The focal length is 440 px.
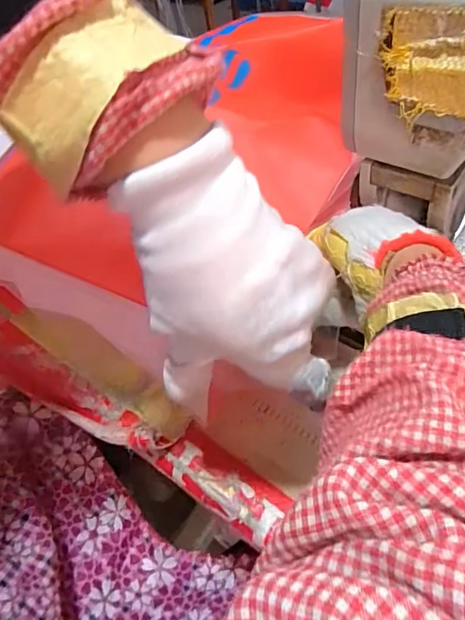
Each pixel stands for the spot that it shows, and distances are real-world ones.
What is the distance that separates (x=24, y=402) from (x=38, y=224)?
229mm

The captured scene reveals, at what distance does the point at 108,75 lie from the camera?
0.134 meters

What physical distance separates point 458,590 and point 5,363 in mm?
372

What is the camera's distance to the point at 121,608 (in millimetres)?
433

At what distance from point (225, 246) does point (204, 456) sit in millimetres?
192

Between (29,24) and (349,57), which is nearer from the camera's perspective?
(29,24)

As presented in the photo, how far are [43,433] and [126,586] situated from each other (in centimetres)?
14.8

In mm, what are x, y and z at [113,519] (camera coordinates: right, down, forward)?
(-103, 183, 470)

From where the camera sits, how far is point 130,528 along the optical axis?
1.556ft

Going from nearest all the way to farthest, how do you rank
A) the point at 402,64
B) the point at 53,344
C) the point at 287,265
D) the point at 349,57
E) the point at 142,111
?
the point at 142,111
the point at 287,265
the point at 402,64
the point at 349,57
the point at 53,344

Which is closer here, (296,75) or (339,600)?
(339,600)

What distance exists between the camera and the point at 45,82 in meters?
0.136

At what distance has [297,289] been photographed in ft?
0.650

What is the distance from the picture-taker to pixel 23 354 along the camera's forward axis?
38.7cm

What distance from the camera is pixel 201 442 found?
32.8cm

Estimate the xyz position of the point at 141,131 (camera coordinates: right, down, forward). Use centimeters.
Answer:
(-3.0, -6.1, 14.5)

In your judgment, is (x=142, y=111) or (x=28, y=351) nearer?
(x=142, y=111)

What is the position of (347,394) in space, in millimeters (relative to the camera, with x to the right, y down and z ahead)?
(48, 32, 186)

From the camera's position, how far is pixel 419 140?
0.846 ft

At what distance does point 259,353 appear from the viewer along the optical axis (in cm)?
19.3

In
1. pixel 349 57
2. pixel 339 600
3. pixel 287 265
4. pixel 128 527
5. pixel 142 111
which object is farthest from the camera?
pixel 128 527

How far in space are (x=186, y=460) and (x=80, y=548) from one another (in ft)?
0.607
